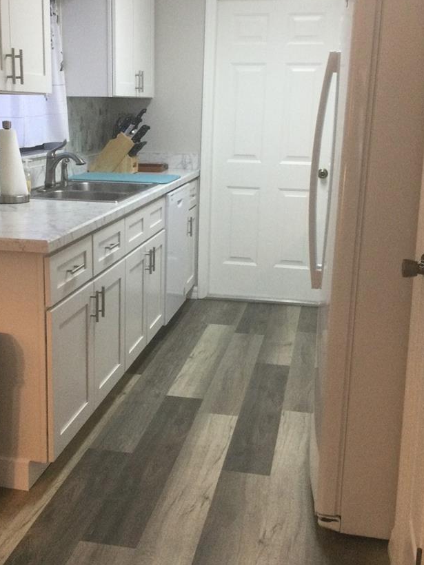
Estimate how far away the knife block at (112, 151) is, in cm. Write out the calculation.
Opposite edges: (88, 167), (137, 167)
Actual span ≈ 31.6 cm
Apparent span = 137 - 88 = 49 px
Focal length ≈ 740 px
Distance = focal length * actual span / apparent span = 740 * 31.6 / 49 = 477.2 cm
